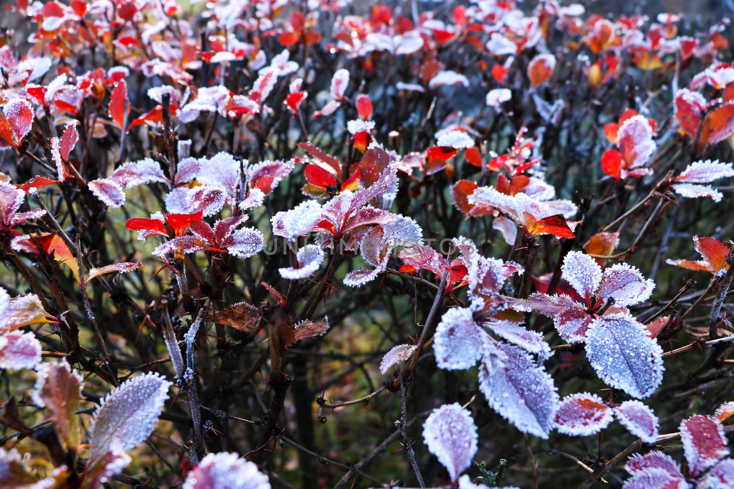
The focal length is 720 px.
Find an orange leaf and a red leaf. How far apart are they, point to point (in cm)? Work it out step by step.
Orange leaf: pixel (547, 226), depth ≈ 25.0 cm
Red leaf: pixel (582, 415), depth ≈ 22.0 cm
Gap in the image plane ≈ 5.9 cm
Depth gap = 25.0 − 22.0 = 3.0 cm
Distance = √(gap in the image plane² + depth gap²) = √(5.9² + 3.0²) = 6.6 cm
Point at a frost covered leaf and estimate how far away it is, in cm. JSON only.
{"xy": [519, 390], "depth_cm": 21.4}
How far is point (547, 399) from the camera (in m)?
0.21
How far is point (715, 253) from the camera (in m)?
0.26
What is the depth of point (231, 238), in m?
0.25
